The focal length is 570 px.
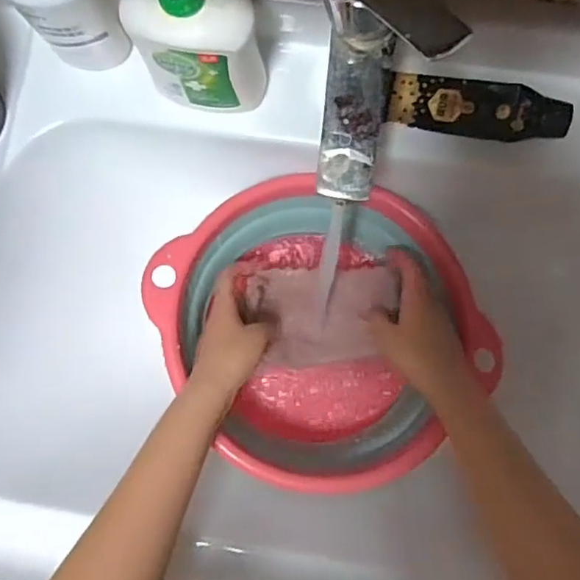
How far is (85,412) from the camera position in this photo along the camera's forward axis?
571 mm

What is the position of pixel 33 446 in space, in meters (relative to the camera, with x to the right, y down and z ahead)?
(-0.236, 0.142, 0.531)

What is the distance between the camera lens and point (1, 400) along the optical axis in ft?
1.668

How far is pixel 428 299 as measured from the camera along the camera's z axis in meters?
0.483

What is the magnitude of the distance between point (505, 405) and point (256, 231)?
280 millimetres

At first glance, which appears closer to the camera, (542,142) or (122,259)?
(542,142)

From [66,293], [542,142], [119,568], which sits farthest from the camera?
[66,293]

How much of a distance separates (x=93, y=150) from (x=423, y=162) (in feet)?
1.044

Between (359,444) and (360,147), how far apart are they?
0.862ft

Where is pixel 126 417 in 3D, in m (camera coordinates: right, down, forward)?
(-0.169, 0.130, 0.598)

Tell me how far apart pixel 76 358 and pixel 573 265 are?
0.473 m

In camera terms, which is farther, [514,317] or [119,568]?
[514,317]

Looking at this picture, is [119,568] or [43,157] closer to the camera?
[119,568]

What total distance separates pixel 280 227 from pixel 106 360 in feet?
0.735

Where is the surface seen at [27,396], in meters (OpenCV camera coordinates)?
(-0.241, 0.097, 0.527)

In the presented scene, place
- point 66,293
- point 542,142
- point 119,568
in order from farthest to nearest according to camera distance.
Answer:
point 66,293 → point 542,142 → point 119,568

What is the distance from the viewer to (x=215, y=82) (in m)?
0.424

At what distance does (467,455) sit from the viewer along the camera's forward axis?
1.364 feet

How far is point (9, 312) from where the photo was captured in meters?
0.510

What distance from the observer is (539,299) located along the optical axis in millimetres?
531

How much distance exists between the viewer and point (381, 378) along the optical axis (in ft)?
1.871

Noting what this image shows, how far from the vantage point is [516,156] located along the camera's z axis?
0.507m

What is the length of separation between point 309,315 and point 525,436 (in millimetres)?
220
